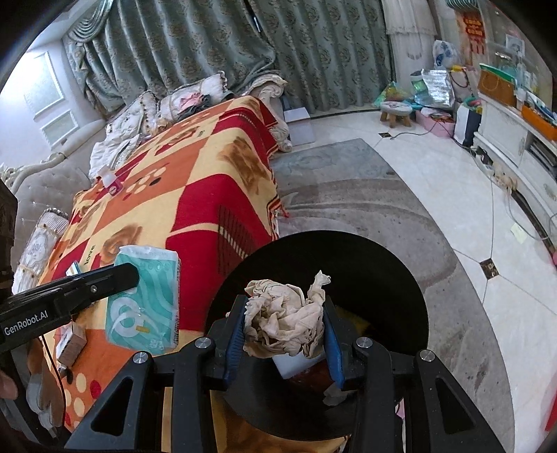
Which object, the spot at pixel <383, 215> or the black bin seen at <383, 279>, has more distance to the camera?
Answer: It would be the spot at pixel <383, 215>.
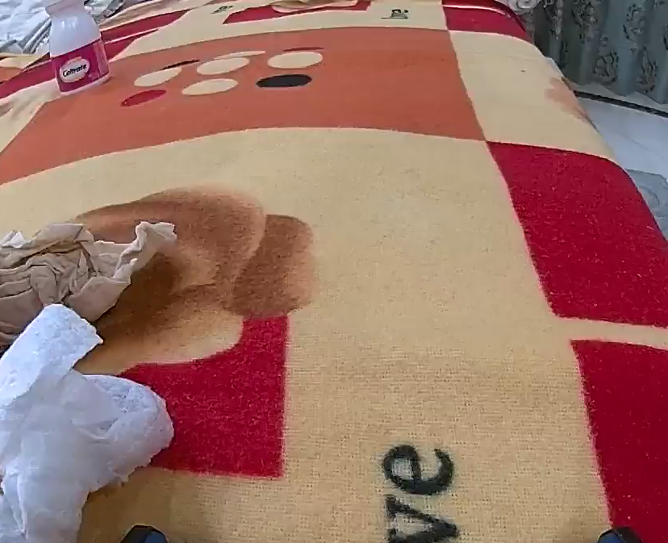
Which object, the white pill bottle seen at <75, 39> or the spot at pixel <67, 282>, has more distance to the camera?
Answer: It would be the white pill bottle seen at <75, 39>.
